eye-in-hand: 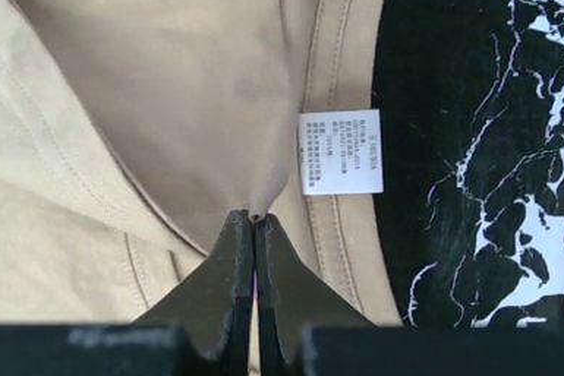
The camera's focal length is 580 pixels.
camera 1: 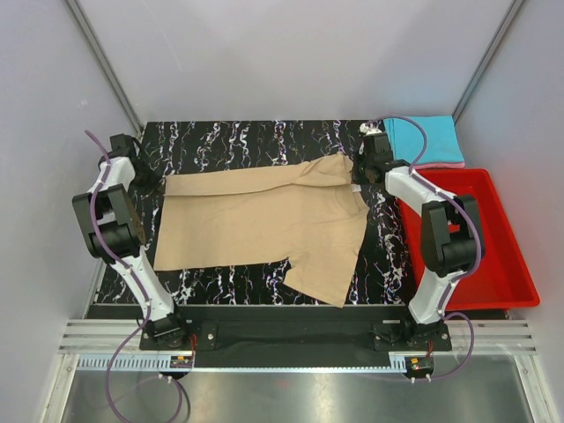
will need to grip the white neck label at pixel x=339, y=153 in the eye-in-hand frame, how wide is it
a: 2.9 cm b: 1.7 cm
a
